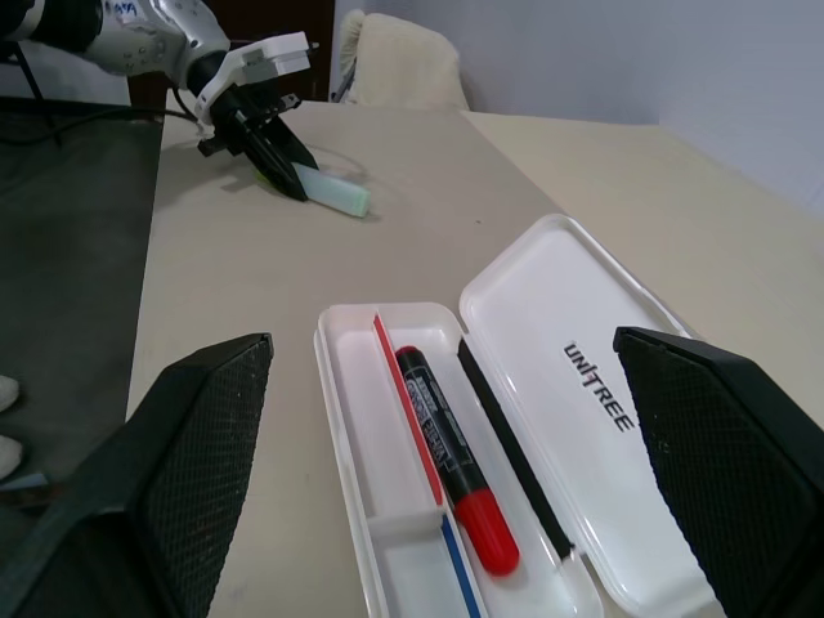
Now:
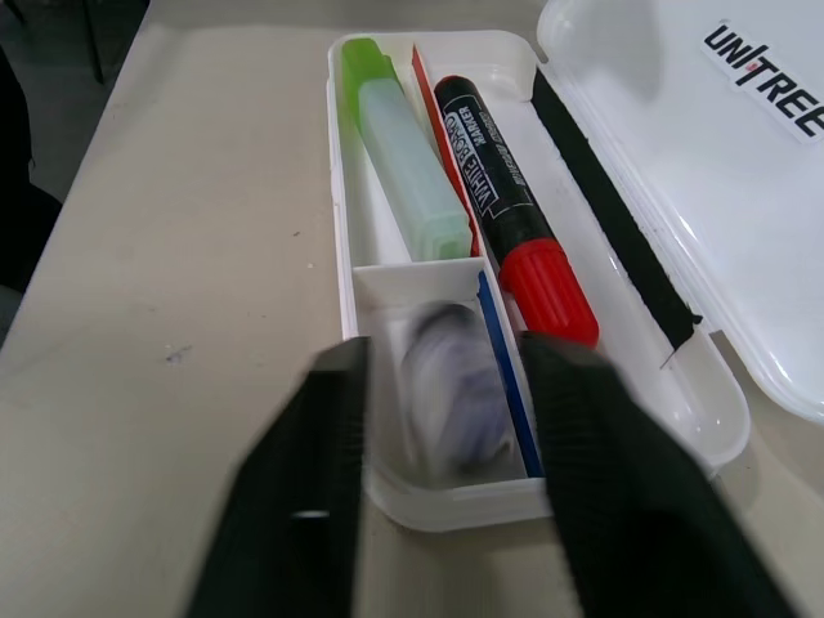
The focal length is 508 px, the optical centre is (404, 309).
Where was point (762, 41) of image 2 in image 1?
[594, 363]
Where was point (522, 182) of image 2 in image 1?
[464, 442]
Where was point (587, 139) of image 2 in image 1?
[499, 404]
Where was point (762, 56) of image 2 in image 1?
[595, 372]
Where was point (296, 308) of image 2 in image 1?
[317, 541]
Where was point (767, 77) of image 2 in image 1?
[598, 387]
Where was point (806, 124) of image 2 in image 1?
[619, 422]
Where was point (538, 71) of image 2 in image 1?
[462, 339]
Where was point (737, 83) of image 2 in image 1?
[583, 384]
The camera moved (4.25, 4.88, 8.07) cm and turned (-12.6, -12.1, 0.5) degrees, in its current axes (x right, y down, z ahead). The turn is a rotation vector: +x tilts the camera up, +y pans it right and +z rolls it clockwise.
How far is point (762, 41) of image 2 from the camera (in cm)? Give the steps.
In image 1: (594, 363)
Lens distortion: too large to triangulate
Depth: about 13.7 cm
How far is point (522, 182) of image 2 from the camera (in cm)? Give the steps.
In image 1: (464, 442)
Lens distortion: small
Corrected for the turn = (464, 442) rotated by (12.6, 12.1, -0.5) degrees = (574, 330)
Disparity in y = 330 - 182 = 148 px
Pixels from centre = 330 - 309 = 21 px
Depth = (focal length * move down - pixels from centre * move ahead) / disparity = (508 * 4.88 - 21 * 8.07) / 148 = (2479.04 - 169.47) / 148 = 2309.57 / 148 = 15.6 cm
